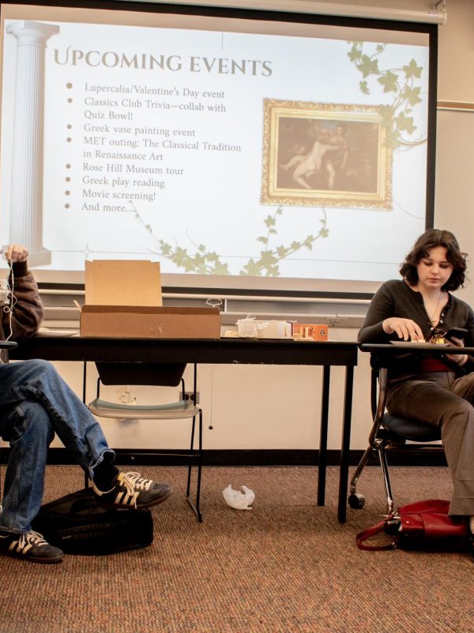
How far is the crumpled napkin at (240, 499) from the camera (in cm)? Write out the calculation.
Opposite edges: (222, 495), (255, 495)
Real span ≈ 13.7 cm
Span in the image = 255 − 222 = 33 px
Focal length ≈ 740 px
Depth = focal length × real span / span in the image = 740 × 13.7 / 33 = 307.2 cm
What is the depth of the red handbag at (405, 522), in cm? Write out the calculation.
Opposite edges: (356, 534), (469, 534)
Real span ≈ 38.2 cm
Span in the image = 469 − 356 = 113 px
Depth = focal length × real span / span in the image = 740 × 38.2 / 113 = 250.2 cm
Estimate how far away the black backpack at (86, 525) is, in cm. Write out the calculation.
Opposite edges: (33, 522), (153, 521)
Real span ≈ 39.3 cm
Span in the image = √((153 − 33)² + (522 − 521)²) = 120 px
Depth = focal length × real span / span in the image = 740 × 39.3 / 120 = 242.3 cm
